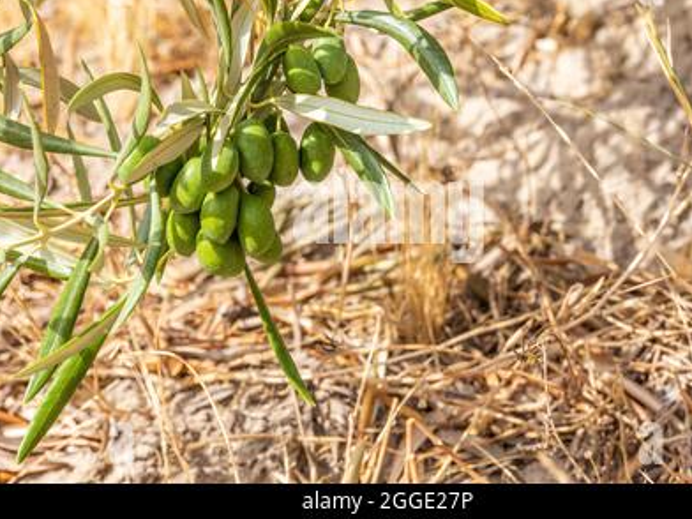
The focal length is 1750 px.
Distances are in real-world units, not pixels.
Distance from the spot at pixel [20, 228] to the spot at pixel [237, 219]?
about 10.5 centimeters
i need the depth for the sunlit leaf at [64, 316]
about 67.3 centimeters
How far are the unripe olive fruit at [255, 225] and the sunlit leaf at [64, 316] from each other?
about 9.5 centimeters
